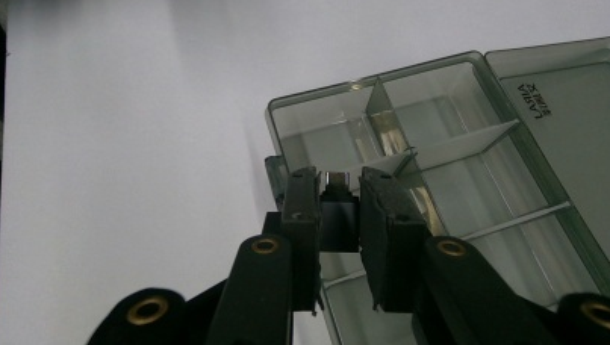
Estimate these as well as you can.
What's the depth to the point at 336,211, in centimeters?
Looks like 9.0 cm.

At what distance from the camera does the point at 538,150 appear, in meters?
Maybe 0.172 m.

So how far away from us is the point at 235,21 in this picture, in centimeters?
25.1 cm or so.

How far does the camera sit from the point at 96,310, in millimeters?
Depth: 179 mm.

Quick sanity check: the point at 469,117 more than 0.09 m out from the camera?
Yes

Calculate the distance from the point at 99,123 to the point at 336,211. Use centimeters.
Best guess: 20.0 cm.

